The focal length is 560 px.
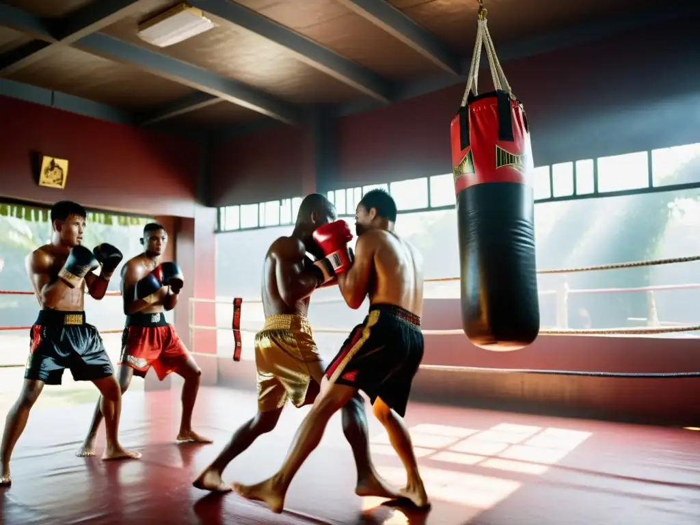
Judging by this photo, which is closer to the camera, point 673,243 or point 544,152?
point 544,152

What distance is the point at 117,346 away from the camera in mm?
12875

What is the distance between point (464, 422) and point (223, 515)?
2.22 m

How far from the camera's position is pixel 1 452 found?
2.43 meters

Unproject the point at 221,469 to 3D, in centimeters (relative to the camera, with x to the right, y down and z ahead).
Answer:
(-51, 82, 221)

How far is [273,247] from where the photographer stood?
219cm

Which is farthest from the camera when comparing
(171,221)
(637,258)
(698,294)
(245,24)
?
(637,258)

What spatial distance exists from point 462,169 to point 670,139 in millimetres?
2291

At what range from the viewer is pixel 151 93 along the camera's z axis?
5297mm

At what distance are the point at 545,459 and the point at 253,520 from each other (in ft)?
5.06

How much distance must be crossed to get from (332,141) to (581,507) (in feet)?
14.0

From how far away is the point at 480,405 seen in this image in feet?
14.6

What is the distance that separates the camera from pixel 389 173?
5.11 m

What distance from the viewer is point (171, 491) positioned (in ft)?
7.45

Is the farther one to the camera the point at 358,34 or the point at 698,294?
the point at 698,294

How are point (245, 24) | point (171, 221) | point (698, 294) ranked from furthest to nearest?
point (698, 294), point (171, 221), point (245, 24)

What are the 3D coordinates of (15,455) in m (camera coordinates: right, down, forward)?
(-1.74, 1.00, 2.91)

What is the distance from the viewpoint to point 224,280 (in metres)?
18.7

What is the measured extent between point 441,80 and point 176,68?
7.29 feet

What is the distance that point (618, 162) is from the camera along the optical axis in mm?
3902

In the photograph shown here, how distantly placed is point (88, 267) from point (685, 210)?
589 inches

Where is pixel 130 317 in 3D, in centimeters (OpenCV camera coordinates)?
(-126, 32, 322)

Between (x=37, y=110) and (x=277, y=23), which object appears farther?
(x=37, y=110)
